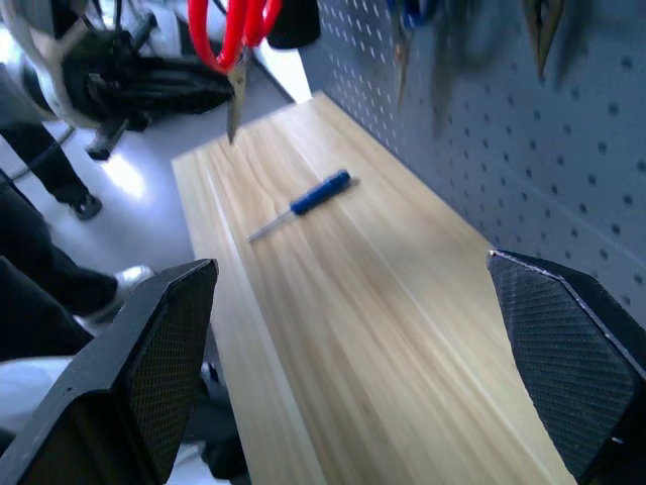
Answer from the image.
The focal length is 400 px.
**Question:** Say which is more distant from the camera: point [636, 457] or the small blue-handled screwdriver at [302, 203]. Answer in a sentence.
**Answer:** It would be the small blue-handled screwdriver at [302, 203].

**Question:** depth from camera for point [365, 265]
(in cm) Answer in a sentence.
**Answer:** It's about 42cm away.

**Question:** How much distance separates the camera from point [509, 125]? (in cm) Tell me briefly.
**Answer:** Approximately 28cm.

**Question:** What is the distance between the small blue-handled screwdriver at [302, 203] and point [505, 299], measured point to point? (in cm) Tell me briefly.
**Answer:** Somewhere around 41cm.

